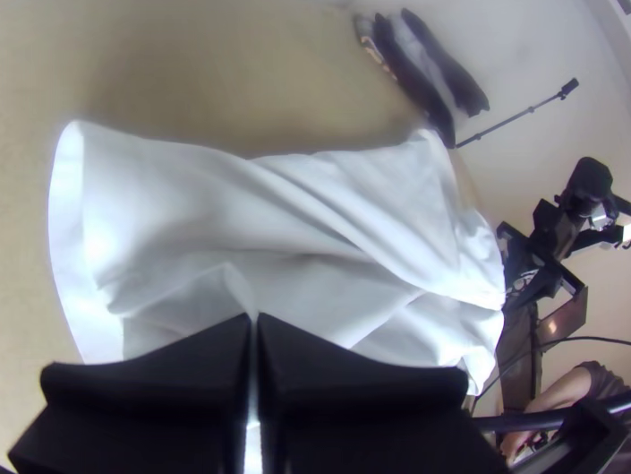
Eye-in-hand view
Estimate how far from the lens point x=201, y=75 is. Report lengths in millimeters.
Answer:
226
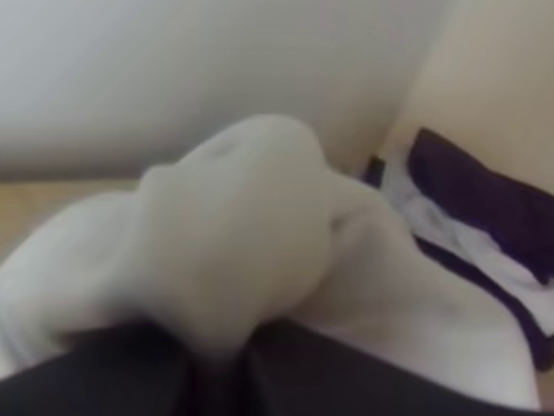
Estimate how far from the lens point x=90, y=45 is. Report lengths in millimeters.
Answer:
732
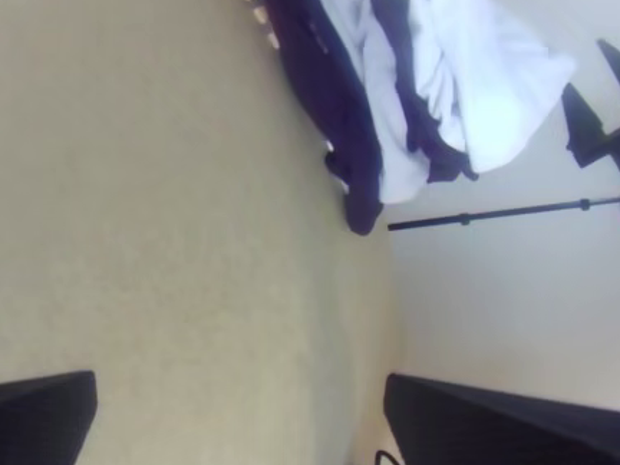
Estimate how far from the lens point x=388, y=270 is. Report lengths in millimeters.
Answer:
632
